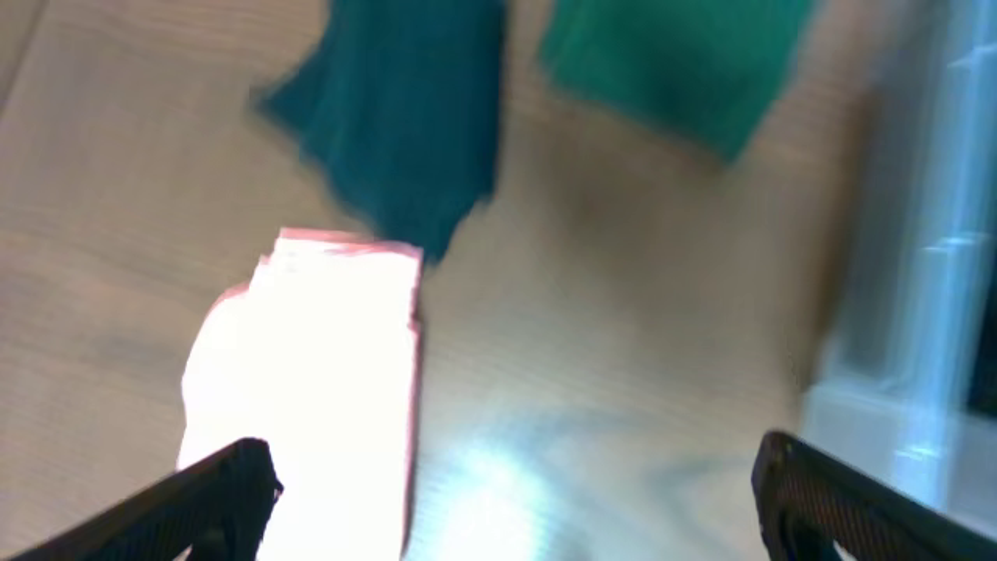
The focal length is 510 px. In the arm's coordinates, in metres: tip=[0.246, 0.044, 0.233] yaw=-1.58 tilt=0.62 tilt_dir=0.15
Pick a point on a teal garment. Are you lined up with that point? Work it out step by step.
Teal garment: pixel (683, 61)
Going straight down, the gripper lands at: (541, 391)
Offset right in the image ≈ 0.091 m
Offset up in the image ≈ 0.206 m
Image right, in the arm's axes = (cos(yaw), sin(yaw)) = (cos(-1.58), sin(-1.58)) = (-0.009, -1.000)
Image up, in the arm's axes = (-sin(yaw), cos(yaw)) = (1.000, -0.009)
Move = offset right * image right + offset up * image up = 0.091 * (-0.009, -1.000) + 0.206 * (1.000, -0.009) = (0.205, -0.093) m
Target = tip + move = (0.246, 0.044) + (0.205, -0.093) = (0.451, -0.049) m
Distance to move = sqrt(0.205^2 + (-0.093)^2) = 0.225 m
Lined up (within 0.02 m)? 0.225 >= 0.02, so no
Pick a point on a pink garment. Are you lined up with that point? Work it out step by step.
Pink garment: pixel (299, 376)
Going straight down, the gripper lands at: (541, 391)
Offset right in the image ≈ -0.161 m
Offset up in the image ≈ 0.008 m
Image right, in the arm's axes = (cos(yaw), sin(yaw)) = (cos(-1.58), sin(-1.58)) = (-0.009, -1.000)
Image up, in the arm's axes = (-sin(yaw), cos(yaw)) = (1.000, -0.009)
Move = offset right * image right + offset up * image up = -0.161 * (-0.009, -1.000) + 0.008 * (1.000, -0.009) = (0.009, 0.161) m
Target = tip + move = (0.246, 0.044) + (0.009, 0.161) = (0.255, 0.205) m
Distance to move = sqrt(0.009^2 + 0.161^2) = 0.161 m
Lined up (within 0.02 m)? 0.161 >= 0.02, so no
